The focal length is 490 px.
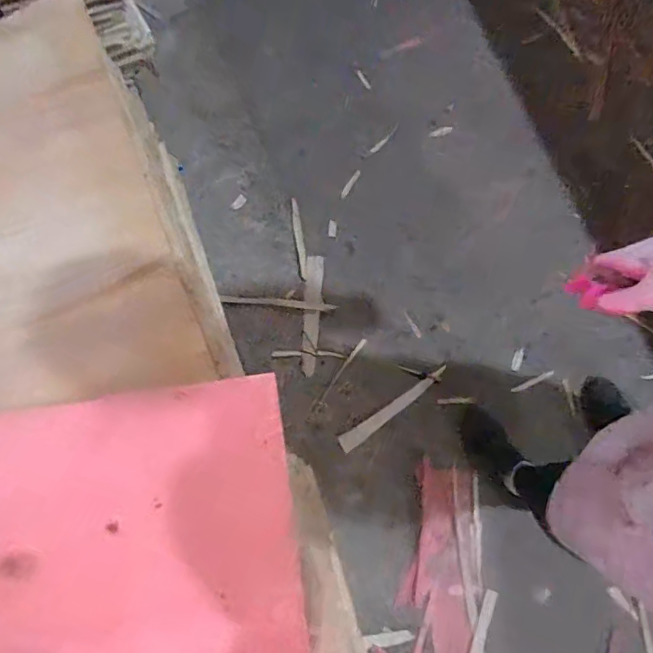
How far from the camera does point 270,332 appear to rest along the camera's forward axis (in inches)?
52.64

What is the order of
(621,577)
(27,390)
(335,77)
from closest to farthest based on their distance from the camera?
1. (621,577)
2. (27,390)
3. (335,77)

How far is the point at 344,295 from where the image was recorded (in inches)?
54.20

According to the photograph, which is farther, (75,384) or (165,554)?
(75,384)

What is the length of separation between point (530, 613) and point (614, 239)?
107.8 centimetres

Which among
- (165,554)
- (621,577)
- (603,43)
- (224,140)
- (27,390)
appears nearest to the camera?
(621,577)

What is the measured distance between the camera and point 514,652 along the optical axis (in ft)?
4.009

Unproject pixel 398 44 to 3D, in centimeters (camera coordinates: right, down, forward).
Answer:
(23.5, -92.1, 158.4)

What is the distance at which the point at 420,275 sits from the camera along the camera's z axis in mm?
1385

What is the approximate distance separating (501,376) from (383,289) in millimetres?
397

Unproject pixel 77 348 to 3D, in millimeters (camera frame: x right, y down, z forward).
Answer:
(-382, 33, 751)

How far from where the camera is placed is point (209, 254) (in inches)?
54.54

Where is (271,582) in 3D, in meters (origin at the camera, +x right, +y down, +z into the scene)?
(-0.073, 0.342, 0.658)

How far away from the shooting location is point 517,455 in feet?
4.146

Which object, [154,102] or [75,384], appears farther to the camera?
[154,102]

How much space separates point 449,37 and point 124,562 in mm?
1635

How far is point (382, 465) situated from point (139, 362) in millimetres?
749

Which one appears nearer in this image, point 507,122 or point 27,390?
point 27,390

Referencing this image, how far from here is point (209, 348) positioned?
2.504 ft

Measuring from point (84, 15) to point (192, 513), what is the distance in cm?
83.9

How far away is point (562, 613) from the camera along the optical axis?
4.044 ft

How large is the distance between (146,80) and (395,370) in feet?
3.899

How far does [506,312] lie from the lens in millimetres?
1345
